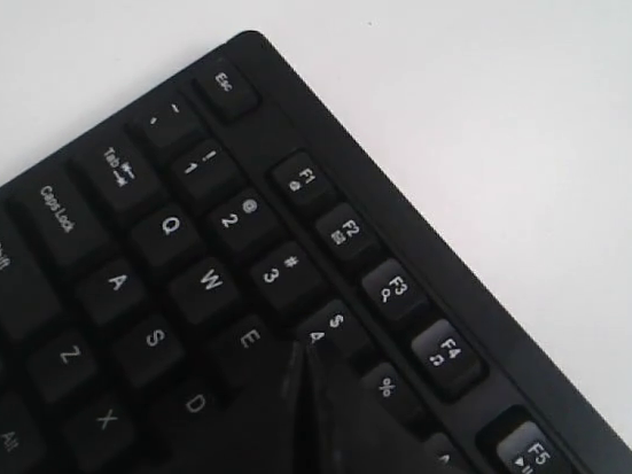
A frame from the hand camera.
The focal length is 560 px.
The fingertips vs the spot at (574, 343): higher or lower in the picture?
lower
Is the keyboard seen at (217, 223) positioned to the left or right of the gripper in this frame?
left
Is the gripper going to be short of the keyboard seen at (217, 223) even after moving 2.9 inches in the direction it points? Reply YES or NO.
NO
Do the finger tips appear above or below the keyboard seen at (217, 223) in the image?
below
